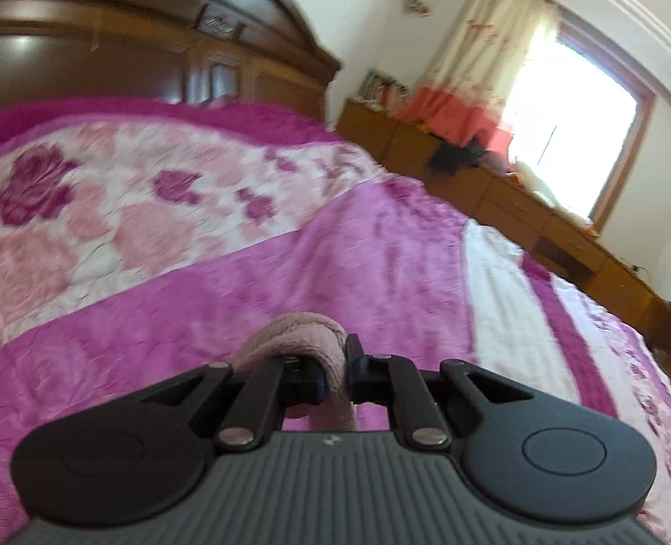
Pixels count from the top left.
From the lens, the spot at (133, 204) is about 36.7 cm away.
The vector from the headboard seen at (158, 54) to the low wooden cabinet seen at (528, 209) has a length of 235.8 cm.
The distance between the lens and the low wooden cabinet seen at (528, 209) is 207.4 cm.
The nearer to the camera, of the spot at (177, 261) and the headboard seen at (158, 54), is the spot at (177, 261).
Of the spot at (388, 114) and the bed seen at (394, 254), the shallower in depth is the bed seen at (394, 254).
